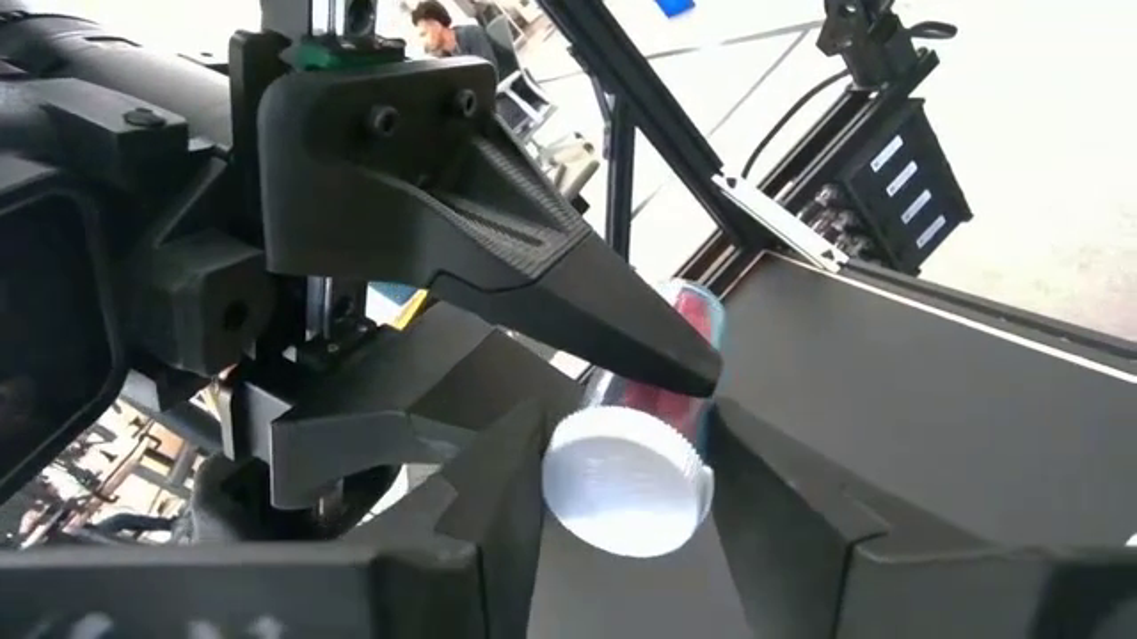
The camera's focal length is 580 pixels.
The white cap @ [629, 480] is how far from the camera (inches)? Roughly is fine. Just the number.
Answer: 3
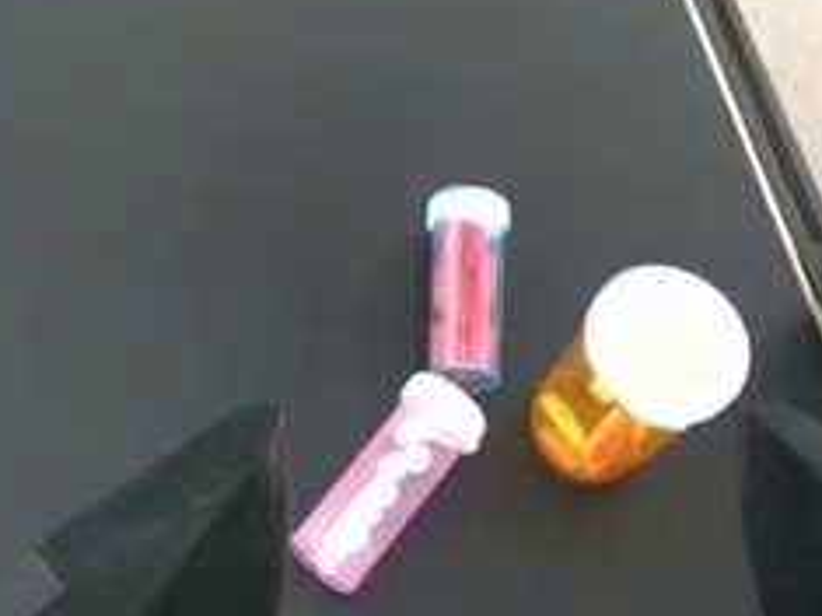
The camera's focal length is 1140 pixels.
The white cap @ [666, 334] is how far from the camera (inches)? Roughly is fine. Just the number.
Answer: 12
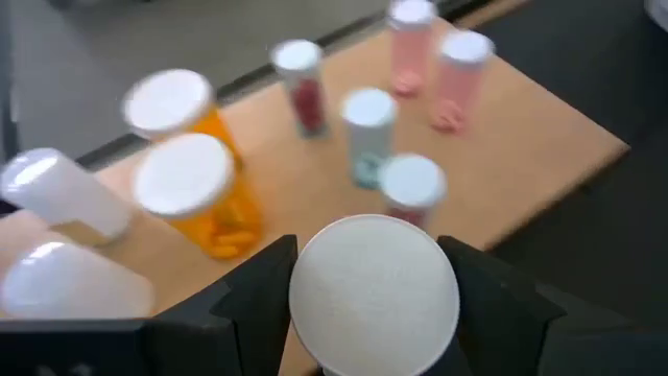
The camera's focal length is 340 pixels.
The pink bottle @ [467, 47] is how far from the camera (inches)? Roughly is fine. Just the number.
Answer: 7
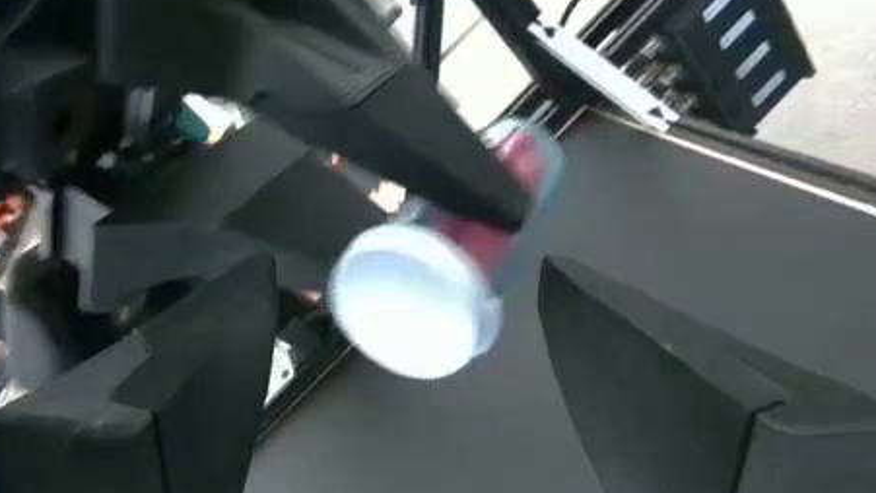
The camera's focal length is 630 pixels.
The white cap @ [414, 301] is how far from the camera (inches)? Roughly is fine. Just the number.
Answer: 4
